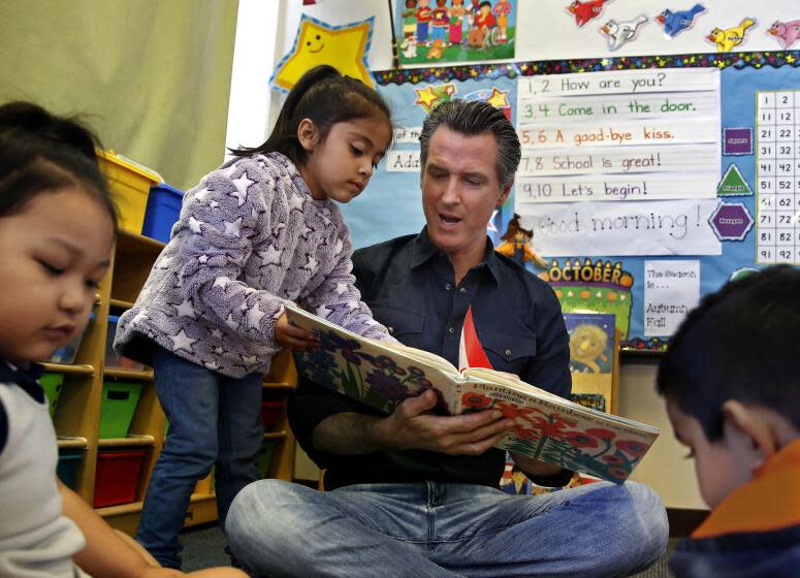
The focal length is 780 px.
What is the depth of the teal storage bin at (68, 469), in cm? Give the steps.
Opposite edges: (77, 449), (72, 490)
Physical span ~ 9.7 cm
Apparent span = sqrt((77 - 72)**2 + (490 - 449)**2) = 41 px
Depth = focal length * physical span / apparent span = 780 * 9.7 / 41 = 184.5 cm
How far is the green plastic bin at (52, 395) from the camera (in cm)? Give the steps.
Opposite edges: (61, 373), (51, 414)
Physical span ~ 9.8 cm
Apparent span = sqrt((61 - 51)**2 + (414 - 373)**2) = 42 px
Depth = focal length * physical span / apparent span = 780 * 9.8 / 42 = 182.0 cm
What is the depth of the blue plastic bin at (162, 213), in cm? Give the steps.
Opposite edges: (168, 185), (155, 240)
Physical span ~ 15.6 cm
Apparent span = sqrt((168 - 155)**2 + (240 - 185)**2) = 57 px
Depth = focal length * physical span / apparent span = 780 * 15.6 / 57 = 213.5 cm
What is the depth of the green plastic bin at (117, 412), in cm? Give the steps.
Opposite edges: (123, 380), (117, 438)
Physical span ~ 15.5 cm
Apparent span = sqrt((123 - 117)**2 + (438 - 380)**2) = 58 px
Depth = focal length * physical span / apparent span = 780 * 15.5 / 58 = 208.4 cm
